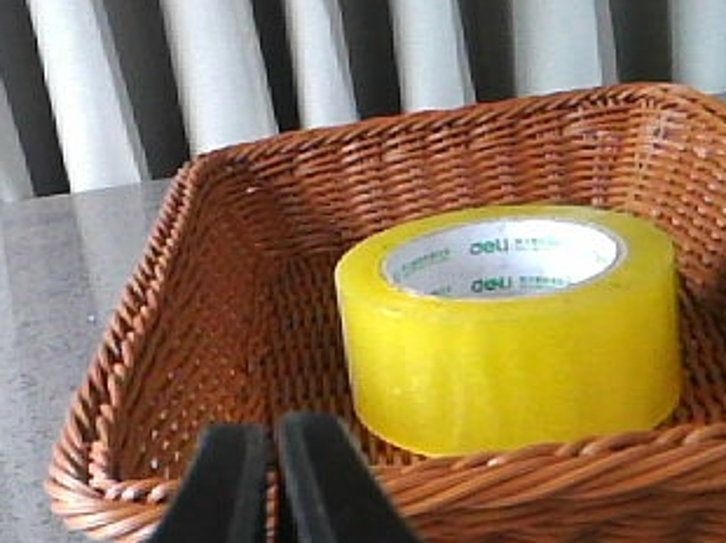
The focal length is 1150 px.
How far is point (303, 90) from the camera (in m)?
0.779
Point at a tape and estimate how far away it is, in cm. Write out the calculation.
Pixel: (509, 328)
Edge pixels: (345, 348), (677, 306)
Span in pixels = sqrt((677 - 345)^2 + (348 - 306)^2) = 335 px
Real span ≈ 10.5 cm
Distance from the camera = focal length * real span / span in pixels = 1150 * 10.5 / 335 = 36.0 cm
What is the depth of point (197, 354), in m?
0.397
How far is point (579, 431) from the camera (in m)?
0.339
